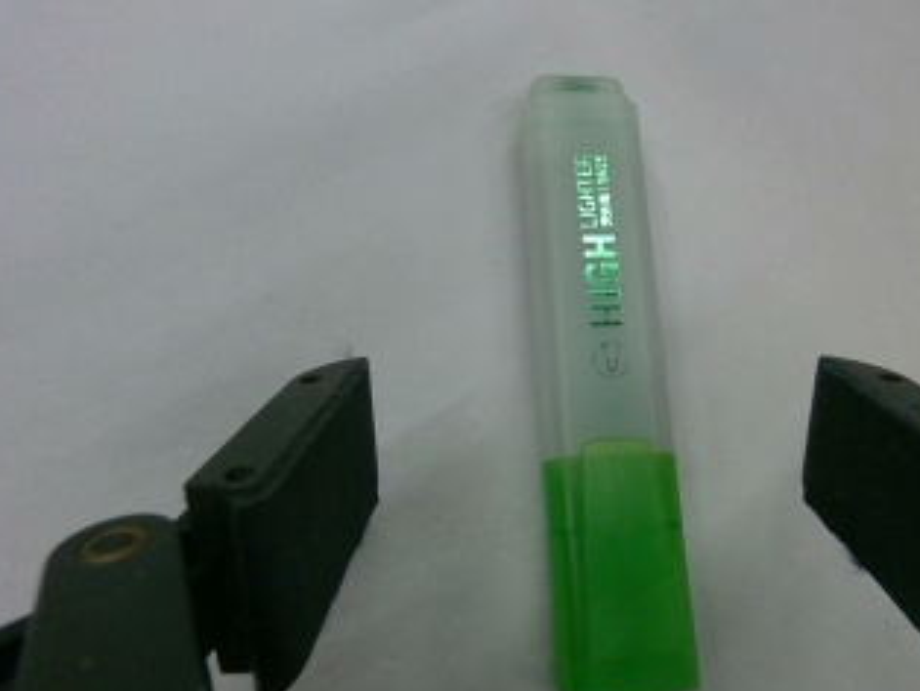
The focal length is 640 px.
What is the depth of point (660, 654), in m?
0.105
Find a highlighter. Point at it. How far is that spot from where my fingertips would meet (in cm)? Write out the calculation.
Where the fingertips would meet: at (596, 394), depth ≈ 11.4 cm
Highlighter: at (602, 385), depth ≈ 11.8 cm
Forward = object depth − fingertip depth = 11.8 − 11.4 = 0.4 cm
Right of the fingertips ≈ 0.1 cm
Down from the fingertips ≈ -0.1 cm
Total distance = √(forward² + right² + down²) = √(0.4² + 0.1² + (-0.1)²) = 0.4 cm
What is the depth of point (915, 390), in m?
0.081
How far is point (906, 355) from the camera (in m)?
0.139
